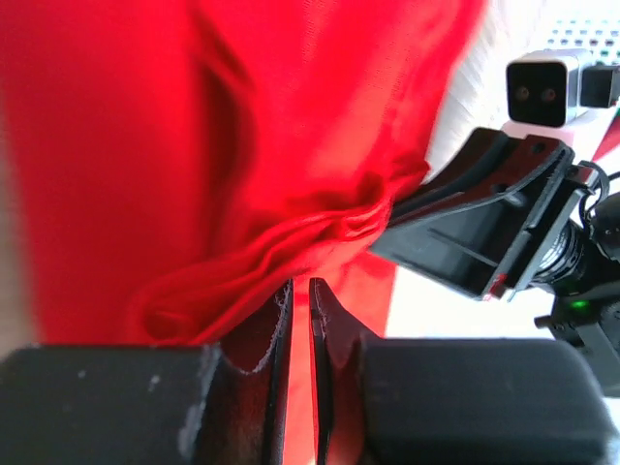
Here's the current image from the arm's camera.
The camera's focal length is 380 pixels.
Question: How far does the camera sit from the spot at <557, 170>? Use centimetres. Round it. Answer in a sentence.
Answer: The spot at <557, 170> sits 22 centimetres from the camera.

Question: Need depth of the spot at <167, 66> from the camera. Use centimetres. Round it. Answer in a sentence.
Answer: The spot at <167, 66> lies at roughly 9 centimetres from the camera.

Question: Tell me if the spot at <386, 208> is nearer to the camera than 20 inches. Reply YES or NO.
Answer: YES.

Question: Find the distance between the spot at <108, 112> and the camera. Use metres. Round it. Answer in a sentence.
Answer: The camera sees the spot at <108, 112> at a depth of 0.09 metres.

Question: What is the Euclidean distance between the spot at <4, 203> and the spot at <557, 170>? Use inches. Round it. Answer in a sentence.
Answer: The spot at <4, 203> and the spot at <557, 170> sit about 10 inches from each other.

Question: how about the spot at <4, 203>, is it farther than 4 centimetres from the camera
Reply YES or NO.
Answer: YES.

